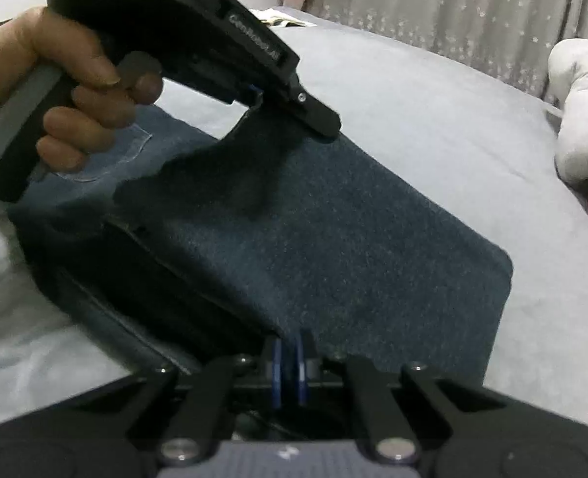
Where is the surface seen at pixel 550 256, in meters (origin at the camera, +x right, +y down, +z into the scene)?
(0.278, 0.015, 0.324)

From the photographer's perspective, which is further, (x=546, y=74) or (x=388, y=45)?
(x=546, y=74)

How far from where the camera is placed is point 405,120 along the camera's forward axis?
0.548 metres

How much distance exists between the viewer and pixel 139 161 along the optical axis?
0.311 meters

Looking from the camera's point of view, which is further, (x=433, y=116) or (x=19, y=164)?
(x=433, y=116)

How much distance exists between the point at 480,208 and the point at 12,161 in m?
0.421

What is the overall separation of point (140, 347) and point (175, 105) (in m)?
0.400

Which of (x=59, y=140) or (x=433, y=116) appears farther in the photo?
(x=433, y=116)

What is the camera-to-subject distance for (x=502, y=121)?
27.24 inches

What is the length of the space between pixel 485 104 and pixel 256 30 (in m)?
0.845

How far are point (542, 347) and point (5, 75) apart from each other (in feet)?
1.302

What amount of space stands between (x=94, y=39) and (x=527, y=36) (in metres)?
2.430

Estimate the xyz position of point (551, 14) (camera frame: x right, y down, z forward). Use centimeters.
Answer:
(154.0, -137.2, 145.7)

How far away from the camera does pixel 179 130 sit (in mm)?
357

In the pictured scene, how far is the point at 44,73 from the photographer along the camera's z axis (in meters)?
0.140

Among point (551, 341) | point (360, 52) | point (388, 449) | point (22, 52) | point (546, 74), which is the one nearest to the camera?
point (388, 449)

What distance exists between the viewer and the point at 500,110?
30.56 inches

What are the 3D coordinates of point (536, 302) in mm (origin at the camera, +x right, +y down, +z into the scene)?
(215, 53, 267)

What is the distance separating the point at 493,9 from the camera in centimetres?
167.5

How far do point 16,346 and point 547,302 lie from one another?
415 mm

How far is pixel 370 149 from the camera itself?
1.442 ft

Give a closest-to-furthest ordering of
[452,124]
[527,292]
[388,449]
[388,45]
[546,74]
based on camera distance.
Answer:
[388,449]
[527,292]
[452,124]
[388,45]
[546,74]

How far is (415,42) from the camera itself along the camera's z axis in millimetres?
2102
